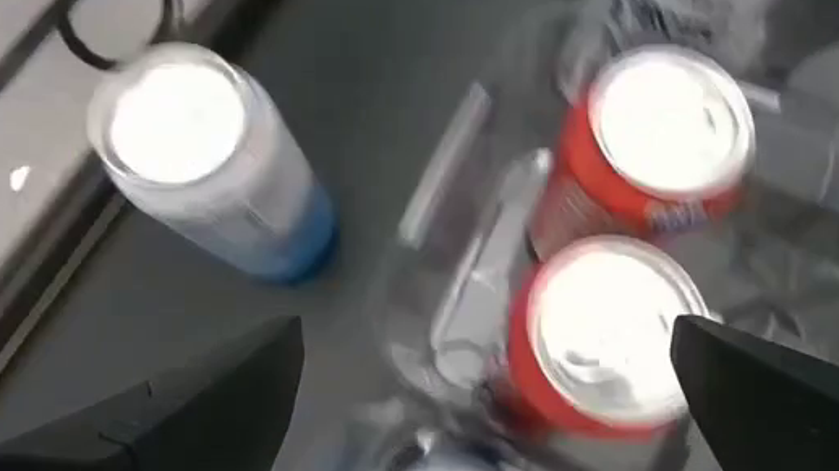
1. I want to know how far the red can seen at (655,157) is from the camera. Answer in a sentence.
It's 16.9 cm away.
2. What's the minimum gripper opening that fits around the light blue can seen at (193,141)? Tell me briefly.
Close to 6.1 cm.
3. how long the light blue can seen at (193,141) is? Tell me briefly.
Maybe 12.4 cm.
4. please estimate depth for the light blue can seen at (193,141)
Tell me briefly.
17.8 cm from the camera.
